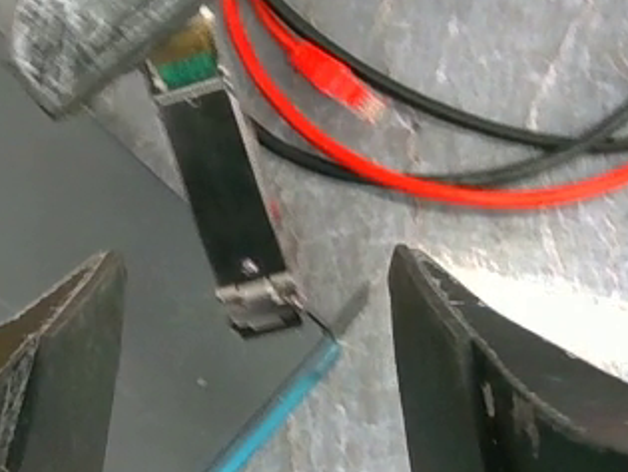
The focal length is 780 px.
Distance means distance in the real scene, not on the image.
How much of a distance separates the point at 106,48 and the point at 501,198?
195 millimetres

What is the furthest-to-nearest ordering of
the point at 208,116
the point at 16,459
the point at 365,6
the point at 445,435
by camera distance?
the point at 365,6, the point at 208,116, the point at 445,435, the point at 16,459

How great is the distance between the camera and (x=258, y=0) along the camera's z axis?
0.310 metres

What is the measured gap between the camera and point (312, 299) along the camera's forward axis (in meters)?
0.290

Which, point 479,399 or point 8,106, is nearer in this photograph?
point 479,399

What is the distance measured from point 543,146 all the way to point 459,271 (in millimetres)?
57

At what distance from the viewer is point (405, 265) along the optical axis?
0.135 metres

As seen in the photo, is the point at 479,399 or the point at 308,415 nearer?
the point at 479,399

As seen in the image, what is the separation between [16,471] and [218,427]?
0.517ft

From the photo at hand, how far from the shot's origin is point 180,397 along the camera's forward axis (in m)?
0.241

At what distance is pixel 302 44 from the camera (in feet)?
0.977

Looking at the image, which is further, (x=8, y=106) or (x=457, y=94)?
(x=457, y=94)

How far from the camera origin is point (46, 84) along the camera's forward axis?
0.118 metres

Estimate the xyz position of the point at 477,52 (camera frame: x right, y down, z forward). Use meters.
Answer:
(0.065, -0.073, 0.309)

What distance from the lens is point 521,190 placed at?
0.961 feet

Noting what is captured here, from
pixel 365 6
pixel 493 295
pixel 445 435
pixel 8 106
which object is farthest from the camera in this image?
pixel 365 6

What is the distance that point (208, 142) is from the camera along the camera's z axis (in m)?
0.129

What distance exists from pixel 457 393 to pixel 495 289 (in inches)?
7.61

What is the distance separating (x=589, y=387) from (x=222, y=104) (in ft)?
0.234

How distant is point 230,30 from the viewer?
0.308 meters

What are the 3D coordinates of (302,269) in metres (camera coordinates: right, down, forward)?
(-0.005, 0.012, 0.292)

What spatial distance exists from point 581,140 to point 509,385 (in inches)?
8.78

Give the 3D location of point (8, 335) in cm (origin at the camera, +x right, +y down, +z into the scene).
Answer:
(-4.0, 1.3, 10.0)
